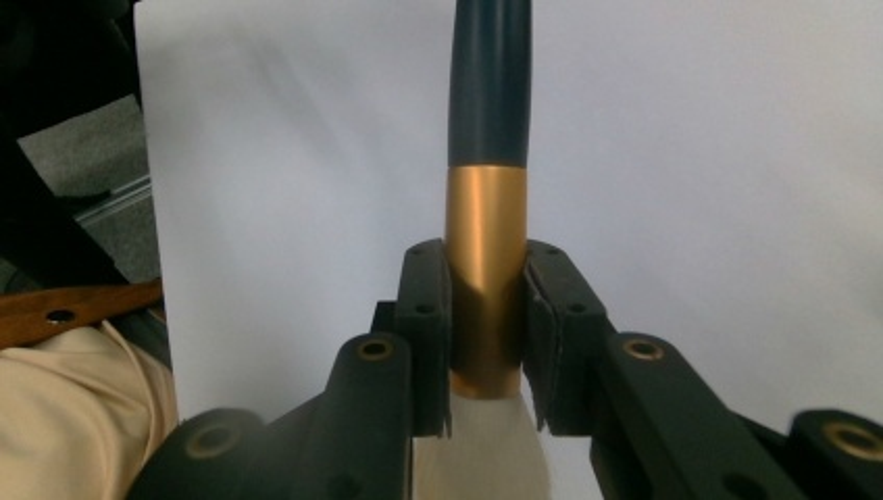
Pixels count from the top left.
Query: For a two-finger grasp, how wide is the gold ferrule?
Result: 13mm
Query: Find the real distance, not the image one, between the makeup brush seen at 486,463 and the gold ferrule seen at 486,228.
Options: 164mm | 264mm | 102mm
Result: 102mm
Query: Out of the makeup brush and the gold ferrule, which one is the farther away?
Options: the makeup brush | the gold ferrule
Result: the makeup brush
